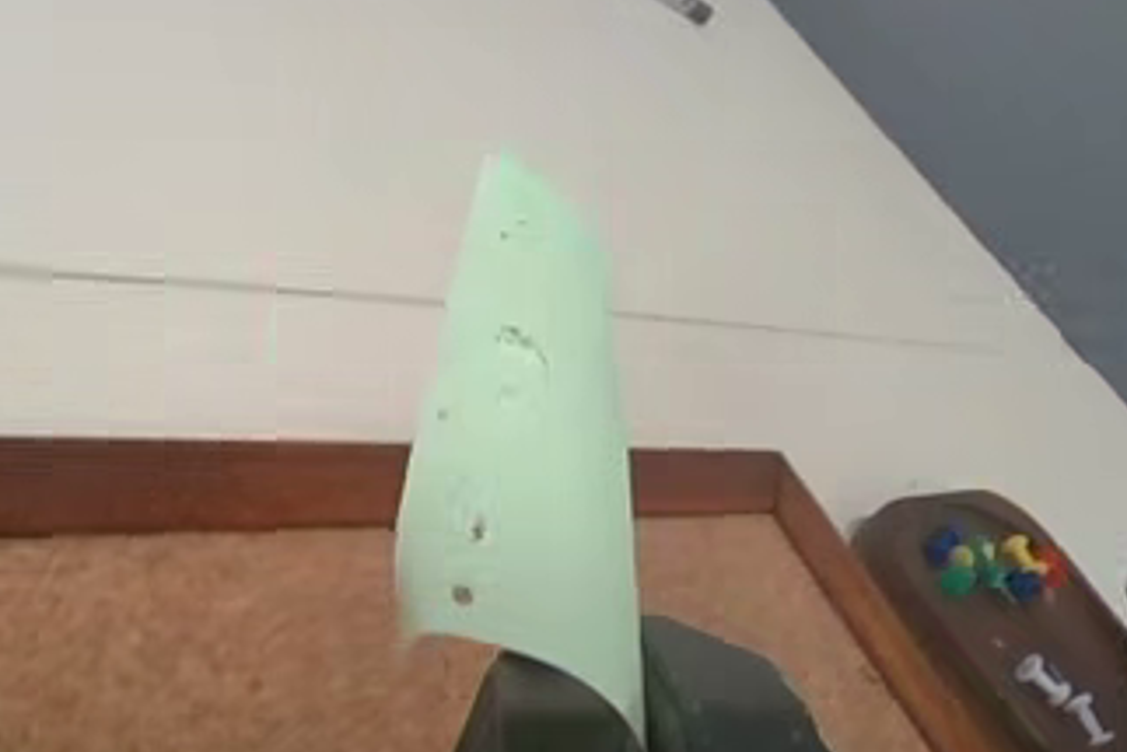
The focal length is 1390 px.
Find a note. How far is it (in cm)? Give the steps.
Pixel: (523, 410)
Edge pixels: (412, 452), (629, 441)
Size in the image = sqrt((629 - 412)^2 + (452 - 441)^2) = 217 px
Real size: about 1.7 cm
Depth = focal length * real size / size in the image = 1390 * 1.7 / 217 = 10.9 cm
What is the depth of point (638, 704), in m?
0.083
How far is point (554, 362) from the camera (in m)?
0.107
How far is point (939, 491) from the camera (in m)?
0.418
